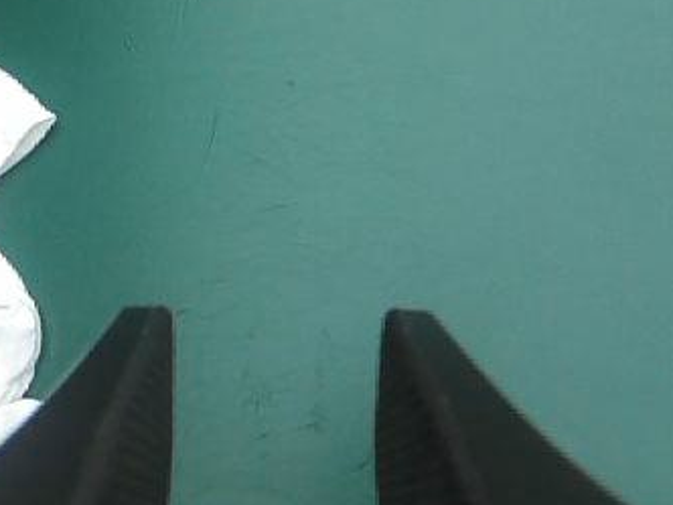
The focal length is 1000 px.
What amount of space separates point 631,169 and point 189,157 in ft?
0.60

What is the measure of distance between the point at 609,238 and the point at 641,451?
0.261ft

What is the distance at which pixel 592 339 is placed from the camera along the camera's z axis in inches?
15.86

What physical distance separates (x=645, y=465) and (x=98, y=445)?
0.34 m

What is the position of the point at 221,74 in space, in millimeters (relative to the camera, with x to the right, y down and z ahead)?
(-50, -78, 431)

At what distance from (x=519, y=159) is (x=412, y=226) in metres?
0.05

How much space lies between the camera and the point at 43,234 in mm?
421

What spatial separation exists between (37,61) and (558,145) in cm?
22.9

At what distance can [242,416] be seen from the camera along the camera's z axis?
0.40m

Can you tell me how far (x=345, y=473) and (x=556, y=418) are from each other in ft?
0.27

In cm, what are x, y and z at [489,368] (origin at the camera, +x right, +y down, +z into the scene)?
(5.9, 4.4, 40.3)

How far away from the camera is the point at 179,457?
40.2cm

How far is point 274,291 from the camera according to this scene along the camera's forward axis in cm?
41.2

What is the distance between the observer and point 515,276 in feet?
1.34

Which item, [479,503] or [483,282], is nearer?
[479,503]

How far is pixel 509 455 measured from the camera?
9.1cm

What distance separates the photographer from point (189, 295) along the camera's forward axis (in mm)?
413

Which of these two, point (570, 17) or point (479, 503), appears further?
point (570, 17)

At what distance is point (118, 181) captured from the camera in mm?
424

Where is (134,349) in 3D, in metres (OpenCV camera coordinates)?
(-0.021, 0.010, 0.106)
